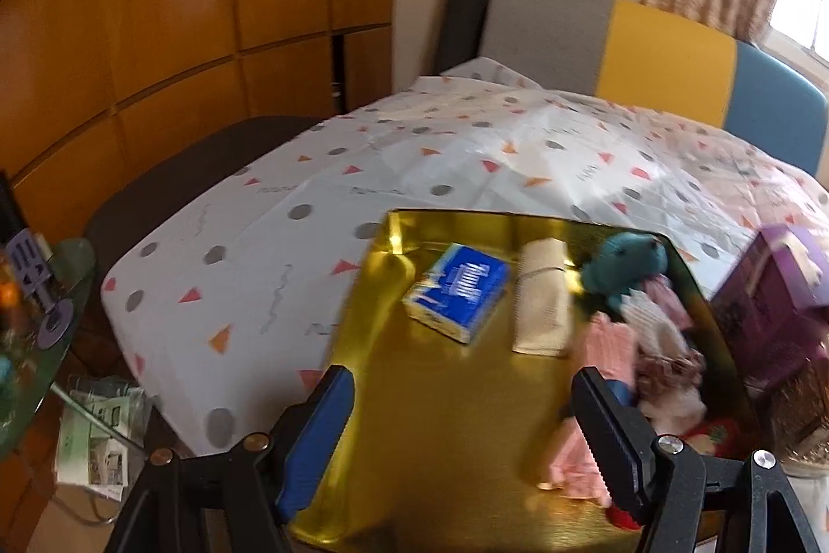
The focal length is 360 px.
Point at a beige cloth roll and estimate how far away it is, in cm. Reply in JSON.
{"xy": [543, 304], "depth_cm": 25.9}
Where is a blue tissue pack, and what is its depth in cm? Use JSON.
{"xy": [456, 292], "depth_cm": 26.7}
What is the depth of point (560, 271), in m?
0.28
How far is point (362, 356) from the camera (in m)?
0.25
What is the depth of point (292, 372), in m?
0.24
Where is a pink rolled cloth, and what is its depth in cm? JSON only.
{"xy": [609, 344], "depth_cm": 21.8}
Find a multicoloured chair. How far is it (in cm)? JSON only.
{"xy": [656, 48], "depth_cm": 72.8}
